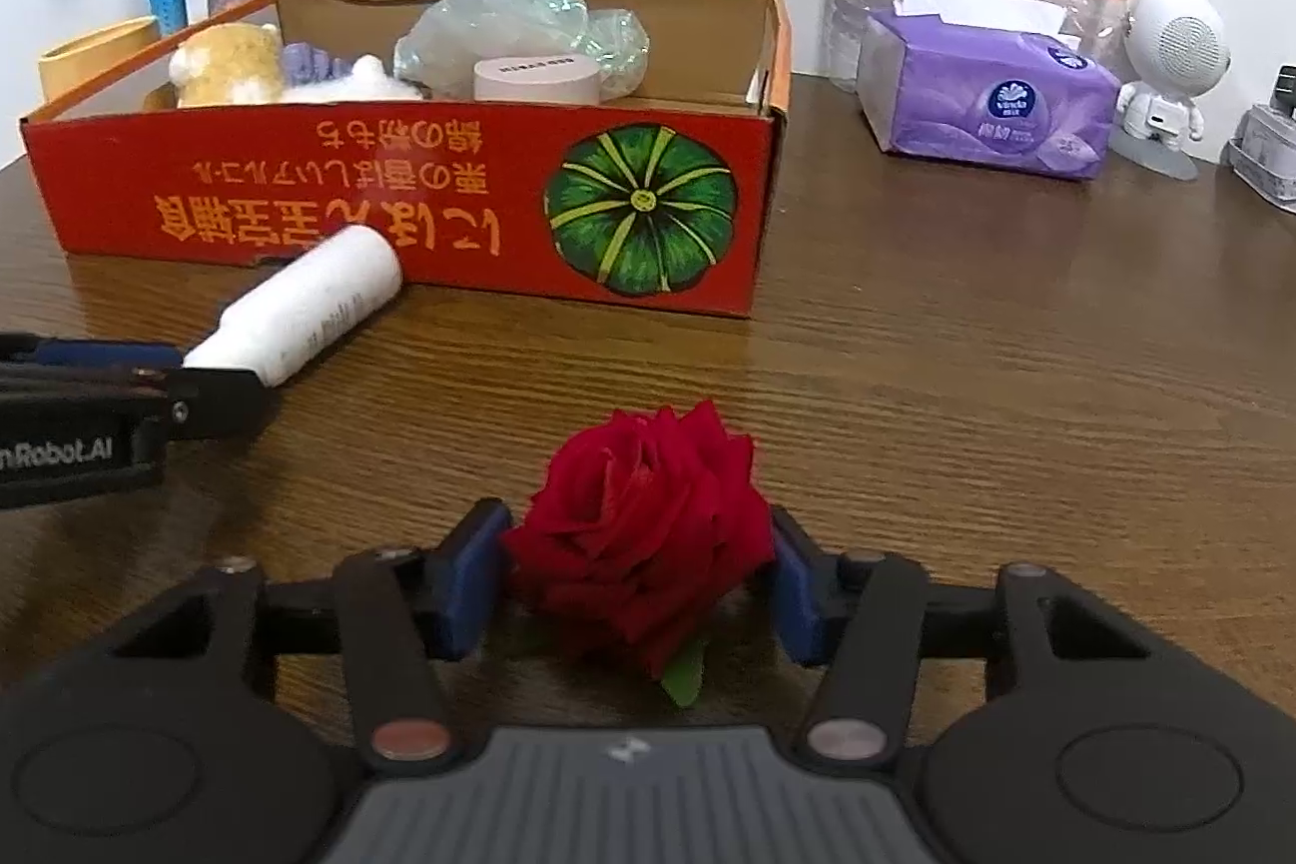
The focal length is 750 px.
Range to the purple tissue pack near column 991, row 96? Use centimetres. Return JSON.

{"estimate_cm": 34.5}

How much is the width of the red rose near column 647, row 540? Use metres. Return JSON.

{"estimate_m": 0.047}

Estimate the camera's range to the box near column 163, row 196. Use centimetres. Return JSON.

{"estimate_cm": 25.2}

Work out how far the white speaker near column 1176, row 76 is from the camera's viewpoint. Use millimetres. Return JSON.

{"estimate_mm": 381}

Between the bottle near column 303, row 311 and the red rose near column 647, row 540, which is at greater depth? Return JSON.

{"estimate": "bottle"}

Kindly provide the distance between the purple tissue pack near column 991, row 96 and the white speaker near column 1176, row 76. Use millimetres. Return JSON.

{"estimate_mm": 192}

